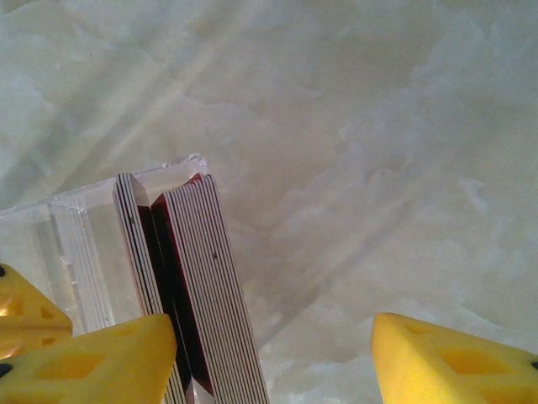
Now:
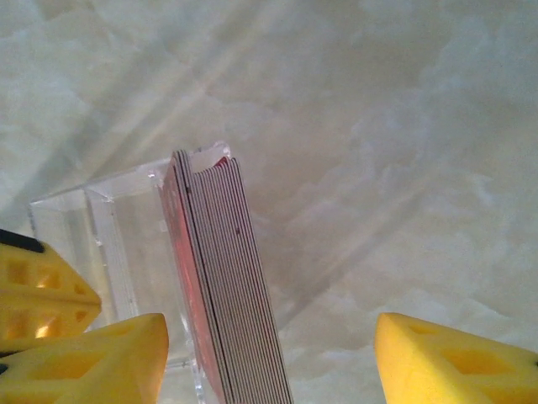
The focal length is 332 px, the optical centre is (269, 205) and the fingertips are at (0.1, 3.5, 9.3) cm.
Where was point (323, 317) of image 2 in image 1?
[310, 330]
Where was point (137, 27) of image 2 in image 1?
[107, 20]
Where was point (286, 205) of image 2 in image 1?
[271, 213]
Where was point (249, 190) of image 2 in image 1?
[231, 198]
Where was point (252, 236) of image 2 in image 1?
[229, 255]
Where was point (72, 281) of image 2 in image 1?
[38, 305]
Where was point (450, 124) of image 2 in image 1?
[442, 126]
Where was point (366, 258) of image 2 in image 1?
[355, 269]
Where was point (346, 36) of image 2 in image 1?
[334, 32]
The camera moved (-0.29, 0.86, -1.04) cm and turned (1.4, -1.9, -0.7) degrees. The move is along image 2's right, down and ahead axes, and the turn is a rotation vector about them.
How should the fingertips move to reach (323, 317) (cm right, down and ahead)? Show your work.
Same point in image 1: (310, 330)
Lens distortion: small
With the camera's turn undone = (310, 330) rotated by (-1.4, 1.9, 0.7) degrees = (320, 341)
Parallax in y = 341 - 317 = 24 px
Pixels from centre = 341 - 205 = 136 px
Depth = (focal length * move down - pixels from centre * move ahead) / parallax = (332 * 0.86 - 136 * (-1.04)) / 24 = (285.52 - (-141.44)) / 24 = 426.96 / 24 = 17.8 cm
Right of the camera = (x - centre x) * depth / focal length = (323 - 269) * 17.8 / 332 = 2.9 cm
Down from the camera = (y - centre y) * depth / focal length = (317 - 205) * 17.8 / 332 = 6.0 cm
Offset = (right, down, depth) - fingertips = (2.9, 6.0, 17.8) - (0.1, 3.5, 9.3) = (2.8, 2.5, 8.5) cm
Between the fingers? no
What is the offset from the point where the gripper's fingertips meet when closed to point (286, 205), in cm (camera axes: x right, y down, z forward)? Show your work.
Same point in image 1: (271, 213)
Lens distortion: small
With the camera's turn undone = (271, 213) rotated by (-1.4, 1.9, 0.7) degrees = (282, 221)
Parallax in y = 221 - 205 = 16 px
Pixels from centre = 221 - 205 = 16 px
Depth = (focal length * move down - pixels from centre * move ahead) / parallax = (332 * 0.86 - 16 * (-1.04)) / 16 = (285.52 - (-16.64)) / 16 = 302.16 / 16 = 18.9 cm
Right of the camera = (x - centre x) * depth / focal length = (286 - 269) * 18.9 / 332 = 1.0 cm
Down from the camera = (y - centre y) * depth / focal length = (205 - 205) * 18.9 / 332 = 0.0 cm
Offset = (right, down, depth) - fingertips = (1.0, 0.0, 18.9) - (0.1, 3.5, 9.3) = (0.9, -3.5, 9.6) cm
Between the fingers? no
